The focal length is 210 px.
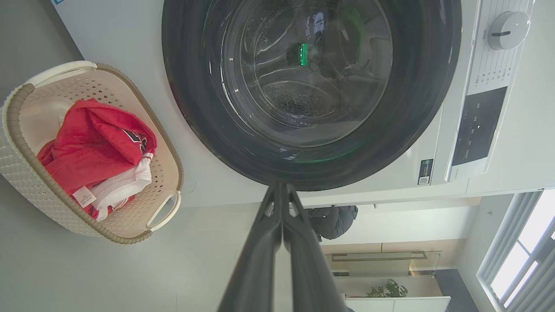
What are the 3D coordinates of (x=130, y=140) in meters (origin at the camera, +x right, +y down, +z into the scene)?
(-0.258, -0.046, 0.362)

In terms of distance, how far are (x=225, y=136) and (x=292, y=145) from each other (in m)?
0.14

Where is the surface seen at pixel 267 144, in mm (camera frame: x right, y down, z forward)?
(-24, -47, 448)

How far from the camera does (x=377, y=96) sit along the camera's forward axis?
40.2 centimetres

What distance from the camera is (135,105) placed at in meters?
0.38

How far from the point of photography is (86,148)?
1.123 feet

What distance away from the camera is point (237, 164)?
445mm

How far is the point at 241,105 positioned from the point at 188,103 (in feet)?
0.33

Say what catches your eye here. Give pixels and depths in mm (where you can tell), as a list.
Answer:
- clothes (95, 147): 351 mm
- door (312, 87)
- basket (26, 173)

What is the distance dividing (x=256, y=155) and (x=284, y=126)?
0.09 m

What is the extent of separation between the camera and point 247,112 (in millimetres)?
437

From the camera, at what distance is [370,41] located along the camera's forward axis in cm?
37.5

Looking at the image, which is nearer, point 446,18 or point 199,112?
point 446,18

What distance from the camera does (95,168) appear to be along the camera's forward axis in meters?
0.34

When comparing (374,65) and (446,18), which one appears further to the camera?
(374,65)

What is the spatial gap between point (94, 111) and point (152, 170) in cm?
17.0

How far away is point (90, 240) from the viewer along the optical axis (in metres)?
0.42
